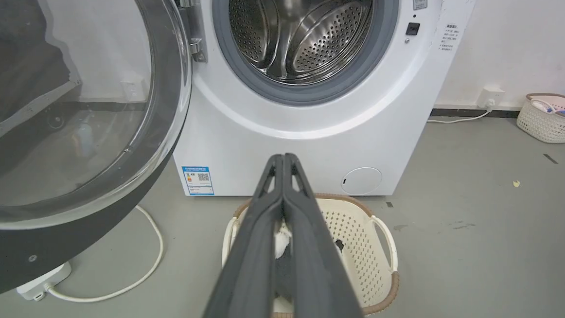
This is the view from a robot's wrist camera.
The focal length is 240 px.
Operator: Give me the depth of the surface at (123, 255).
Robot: 22.8 in
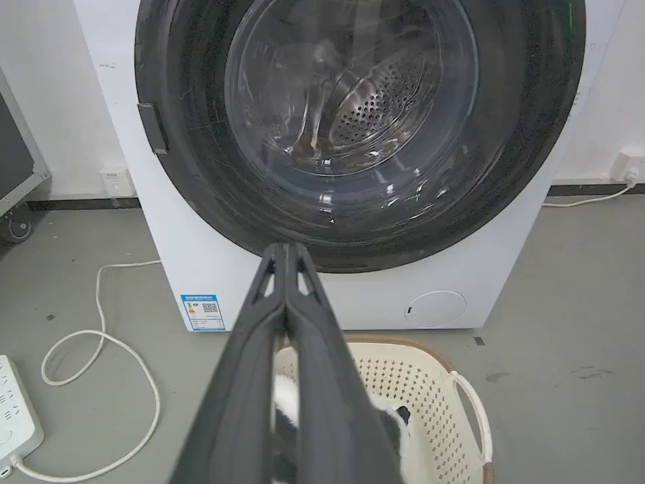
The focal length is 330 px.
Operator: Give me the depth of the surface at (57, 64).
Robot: 32.1 in
